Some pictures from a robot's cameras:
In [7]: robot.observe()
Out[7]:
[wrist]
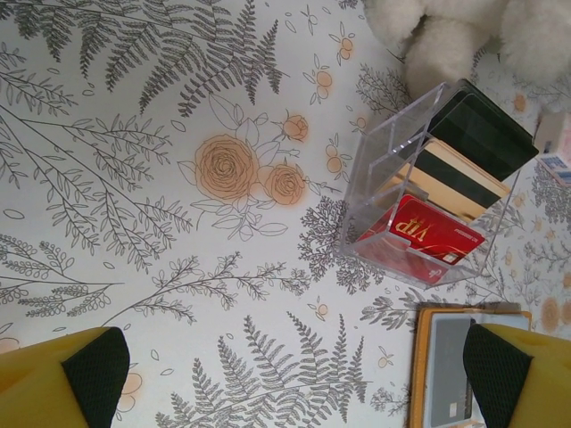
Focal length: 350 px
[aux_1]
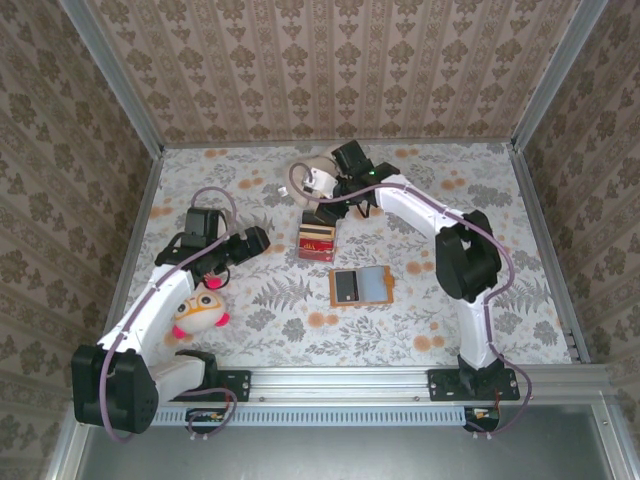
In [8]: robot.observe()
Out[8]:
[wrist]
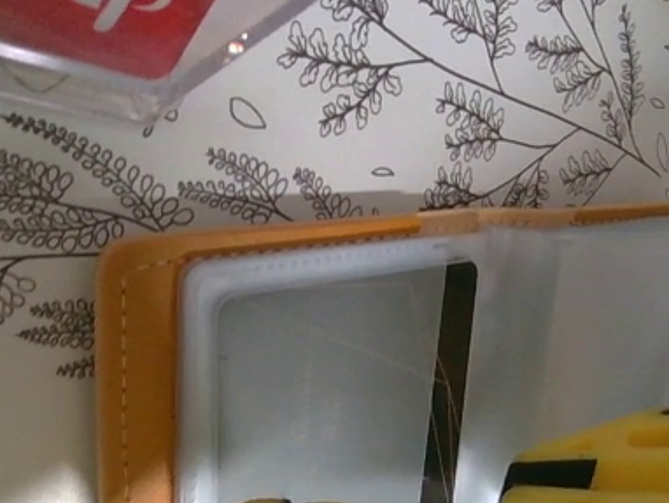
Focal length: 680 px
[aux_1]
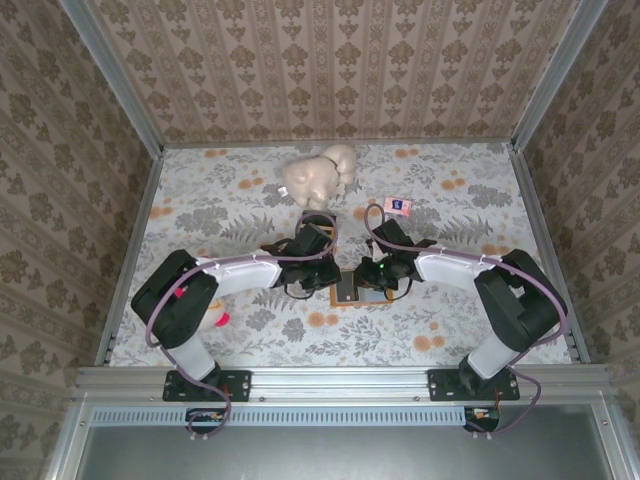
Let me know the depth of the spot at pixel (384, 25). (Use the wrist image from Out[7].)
260 millimeters.
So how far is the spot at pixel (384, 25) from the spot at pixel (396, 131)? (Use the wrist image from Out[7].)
90 millimeters.
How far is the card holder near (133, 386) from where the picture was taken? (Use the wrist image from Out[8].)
95 millimeters.
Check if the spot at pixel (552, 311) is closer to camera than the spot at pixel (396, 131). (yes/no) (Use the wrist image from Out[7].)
No.
